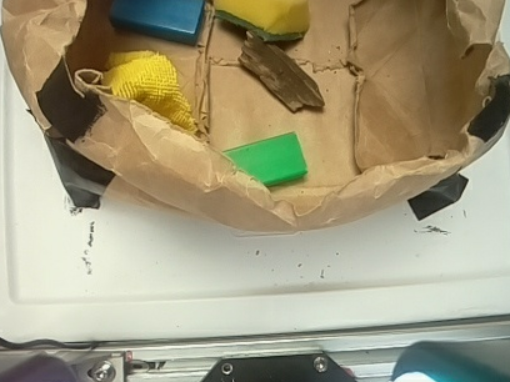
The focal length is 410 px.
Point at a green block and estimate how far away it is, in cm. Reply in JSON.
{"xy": [274, 160], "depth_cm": 27.4}
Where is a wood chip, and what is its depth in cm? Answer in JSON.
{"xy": [263, 60], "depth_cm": 27.5}
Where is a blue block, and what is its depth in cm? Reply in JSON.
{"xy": [165, 14], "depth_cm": 27.6}
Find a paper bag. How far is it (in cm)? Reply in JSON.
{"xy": [399, 49], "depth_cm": 27.9}
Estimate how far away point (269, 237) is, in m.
0.28
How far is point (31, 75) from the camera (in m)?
0.17
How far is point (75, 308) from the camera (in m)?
0.28
